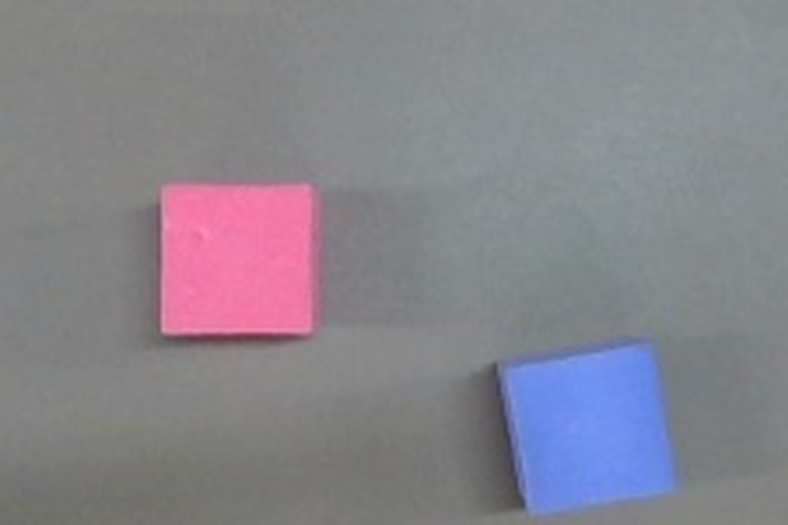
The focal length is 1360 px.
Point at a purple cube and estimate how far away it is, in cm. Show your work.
Location: (583, 428)
Edges: (512, 441), (667, 415)
Size in the image = √((667 - 512)² + (441 - 415)²) = 157 px
Actual size ≈ 6.2 cm
Distance = focal length · actual size / size in the image = 1360 · 6.2 / 157 = 53.7 cm
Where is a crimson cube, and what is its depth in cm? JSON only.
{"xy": [243, 257], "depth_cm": 53.4}
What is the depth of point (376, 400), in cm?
59.4
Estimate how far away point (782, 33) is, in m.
0.59
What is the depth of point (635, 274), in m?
0.59
